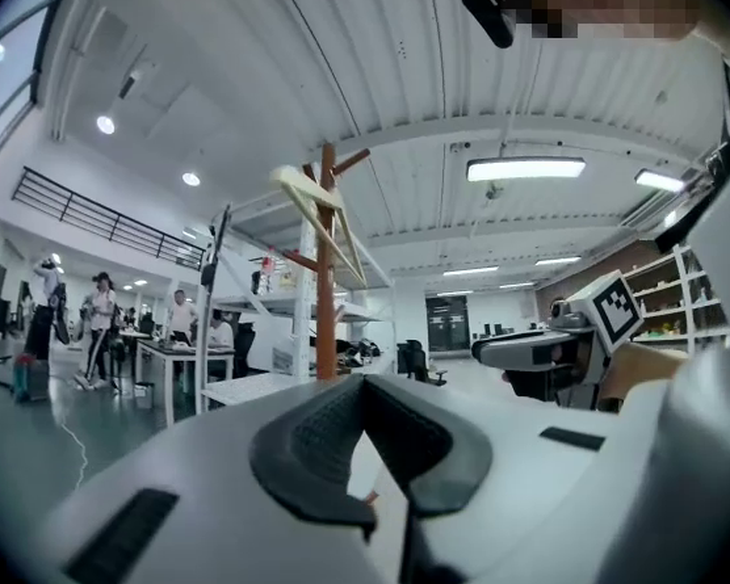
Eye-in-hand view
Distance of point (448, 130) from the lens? Roughly 47.7in.
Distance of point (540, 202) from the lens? Roughly 89.6in.
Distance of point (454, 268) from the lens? Roughly 186.2in.
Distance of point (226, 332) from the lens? Roughly 94.4in.
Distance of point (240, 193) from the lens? Roughly 86.9in.
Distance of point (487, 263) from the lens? Roughly 180.2in.
